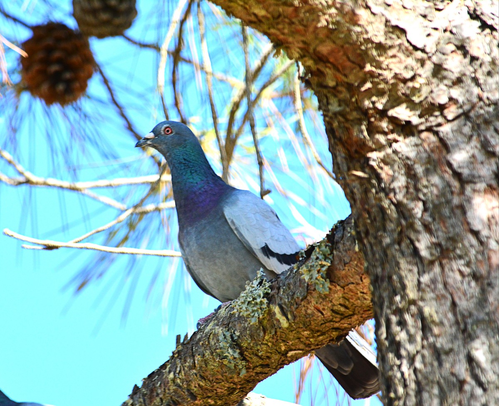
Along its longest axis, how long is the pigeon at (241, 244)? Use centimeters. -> 33.2 cm
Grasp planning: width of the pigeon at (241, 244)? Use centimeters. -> 10.2 cm
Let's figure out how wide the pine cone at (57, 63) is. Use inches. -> 3.1 in
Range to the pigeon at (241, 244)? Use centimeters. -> 84.1 cm
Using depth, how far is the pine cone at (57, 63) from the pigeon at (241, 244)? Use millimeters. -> 243 mm
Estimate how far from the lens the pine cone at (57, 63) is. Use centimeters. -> 79.9 cm
